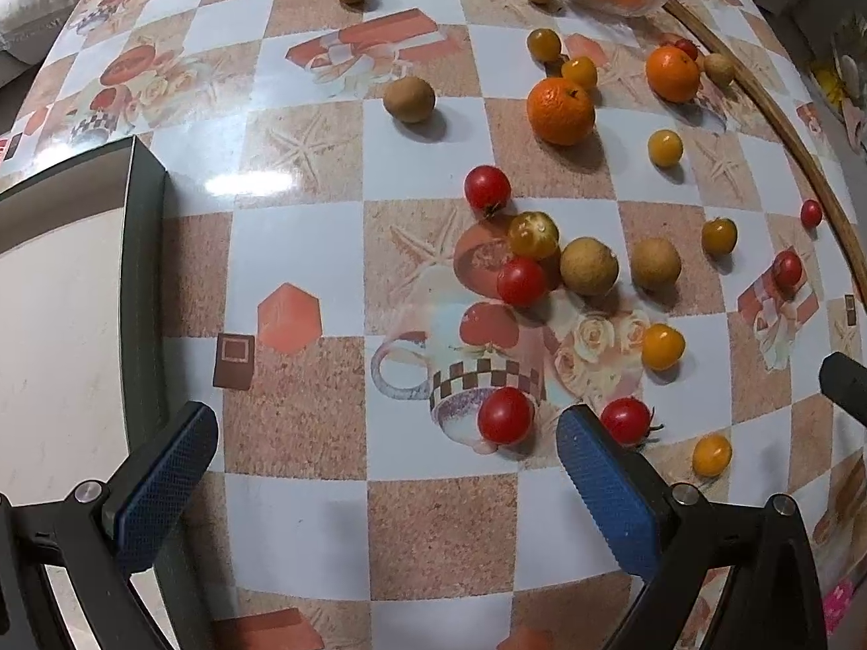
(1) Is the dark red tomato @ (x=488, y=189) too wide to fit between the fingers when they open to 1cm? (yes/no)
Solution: Yes.
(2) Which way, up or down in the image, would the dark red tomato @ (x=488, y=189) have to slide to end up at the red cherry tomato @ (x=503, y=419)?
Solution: down
